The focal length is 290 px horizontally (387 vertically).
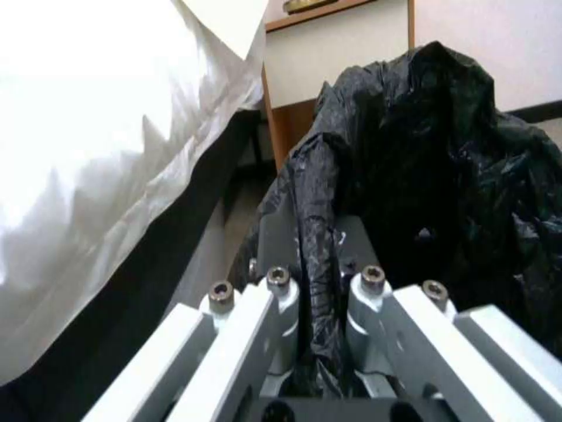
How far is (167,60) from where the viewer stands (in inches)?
14.59

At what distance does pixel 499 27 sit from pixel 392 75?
1.11 meters

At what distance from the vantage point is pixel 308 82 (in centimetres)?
76.1

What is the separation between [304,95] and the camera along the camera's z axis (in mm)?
776

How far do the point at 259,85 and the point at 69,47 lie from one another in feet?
1.92

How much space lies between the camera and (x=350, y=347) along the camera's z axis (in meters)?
0.10

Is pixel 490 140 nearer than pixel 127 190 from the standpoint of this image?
Yes

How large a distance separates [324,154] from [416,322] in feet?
0.22

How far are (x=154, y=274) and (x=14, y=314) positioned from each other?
0.619 feet

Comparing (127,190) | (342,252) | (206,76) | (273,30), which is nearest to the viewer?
(342,252)

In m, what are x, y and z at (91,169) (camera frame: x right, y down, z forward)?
(-0.148, -0.024, 0.223)

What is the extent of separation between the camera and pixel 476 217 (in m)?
0.16

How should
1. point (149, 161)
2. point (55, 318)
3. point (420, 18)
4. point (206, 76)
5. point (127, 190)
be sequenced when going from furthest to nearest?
point (420, 18) > point (206, 76) > point (149, 161) > point (127, 190) > point (55, 318)

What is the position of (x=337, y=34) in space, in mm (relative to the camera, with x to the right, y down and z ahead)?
(142, -327, 710)

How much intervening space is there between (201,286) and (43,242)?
0.33 meters

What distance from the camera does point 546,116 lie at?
1.01 m

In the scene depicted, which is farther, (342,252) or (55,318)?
(55,318)

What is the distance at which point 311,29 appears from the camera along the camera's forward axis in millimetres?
712

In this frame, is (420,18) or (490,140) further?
(420,18)

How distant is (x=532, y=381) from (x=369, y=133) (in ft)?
0.35

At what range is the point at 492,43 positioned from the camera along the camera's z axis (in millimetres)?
957

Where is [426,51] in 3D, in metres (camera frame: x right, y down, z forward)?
(0.077, -0.062, 0.150)

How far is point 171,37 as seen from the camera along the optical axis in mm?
392
